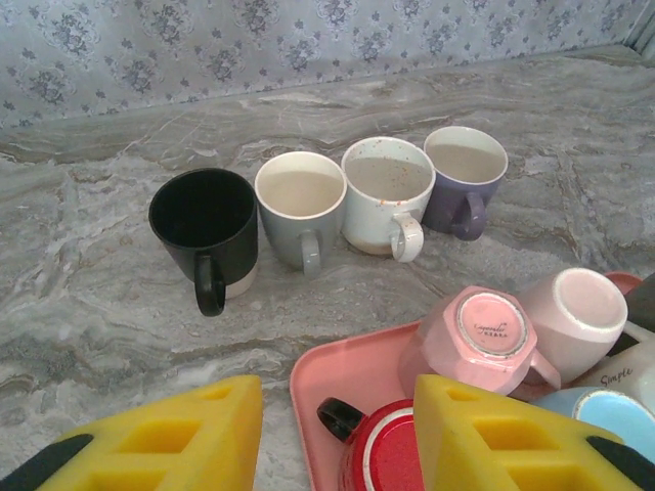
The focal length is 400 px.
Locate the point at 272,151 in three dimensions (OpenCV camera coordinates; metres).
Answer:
(-0.078, -0.123, 0.523)

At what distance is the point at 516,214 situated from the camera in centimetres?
47.5

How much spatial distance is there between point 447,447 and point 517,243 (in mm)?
427

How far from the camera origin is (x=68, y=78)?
531 millimetres

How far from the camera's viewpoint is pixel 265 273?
0.415 m

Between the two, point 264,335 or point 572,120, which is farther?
point 572,120

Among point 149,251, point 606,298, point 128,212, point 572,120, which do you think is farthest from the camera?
point 572,120

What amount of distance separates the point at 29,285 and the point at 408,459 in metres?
0.392

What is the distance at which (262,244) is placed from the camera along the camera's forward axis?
436mm

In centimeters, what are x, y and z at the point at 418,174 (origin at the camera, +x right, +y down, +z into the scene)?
(8.6, -7.2, 40.3)

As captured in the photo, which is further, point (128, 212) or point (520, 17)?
point (520, 17)

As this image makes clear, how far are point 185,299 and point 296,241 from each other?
13.3cm

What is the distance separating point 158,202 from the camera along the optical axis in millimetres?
335

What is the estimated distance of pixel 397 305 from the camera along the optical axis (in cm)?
39.9

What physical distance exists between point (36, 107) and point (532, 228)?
66.9cm

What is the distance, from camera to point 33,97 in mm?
537

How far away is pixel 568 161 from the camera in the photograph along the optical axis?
1.754 feet

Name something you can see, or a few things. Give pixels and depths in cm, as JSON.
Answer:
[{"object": "purple mug", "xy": [466, 169], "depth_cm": 44.3}, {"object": "black mug", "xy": [206, 219], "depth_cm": 37.8}]
